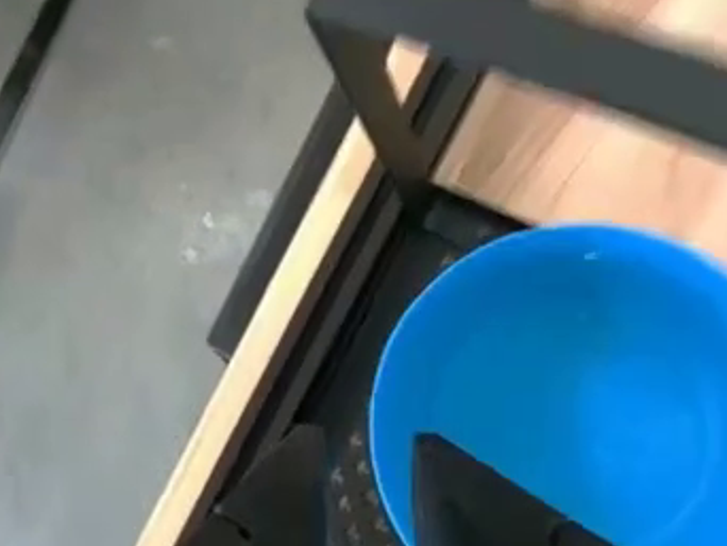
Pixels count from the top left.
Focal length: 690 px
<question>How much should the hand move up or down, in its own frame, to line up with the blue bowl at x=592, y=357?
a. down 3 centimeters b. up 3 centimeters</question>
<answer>a. down 3 centimeters</answer>
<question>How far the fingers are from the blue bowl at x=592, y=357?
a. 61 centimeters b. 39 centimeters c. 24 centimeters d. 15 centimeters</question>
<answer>d. 15 centimeters</answer>
